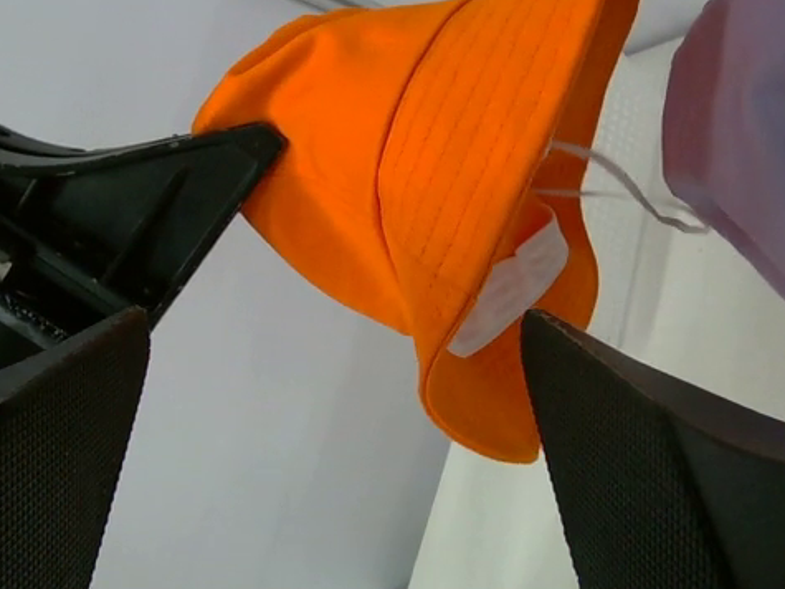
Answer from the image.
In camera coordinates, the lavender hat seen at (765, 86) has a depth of 19 centimeters.
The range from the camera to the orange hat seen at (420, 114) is 19 centimeters.
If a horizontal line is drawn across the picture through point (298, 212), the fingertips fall below it.
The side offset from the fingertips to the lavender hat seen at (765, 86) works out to 13 centimeters right.
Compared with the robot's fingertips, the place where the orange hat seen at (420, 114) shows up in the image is higher.
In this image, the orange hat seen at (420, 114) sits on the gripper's right.
